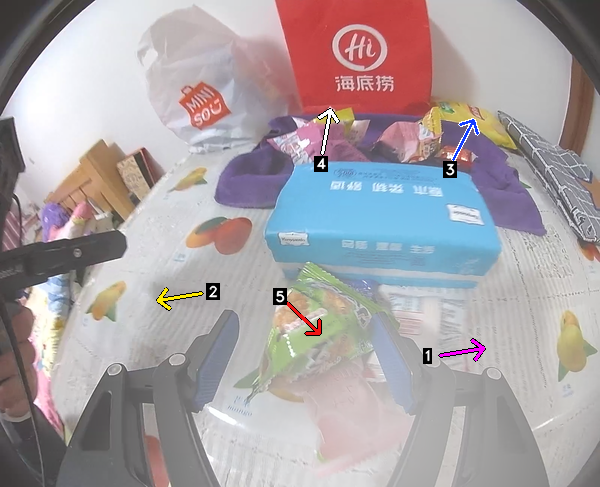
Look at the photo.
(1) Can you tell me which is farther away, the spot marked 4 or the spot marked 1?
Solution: the spot marked 4
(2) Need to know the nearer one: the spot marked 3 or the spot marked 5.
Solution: the spot marked 5
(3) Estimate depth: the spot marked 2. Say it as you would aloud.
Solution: eight inches
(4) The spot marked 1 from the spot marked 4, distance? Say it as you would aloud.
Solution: eleven inches
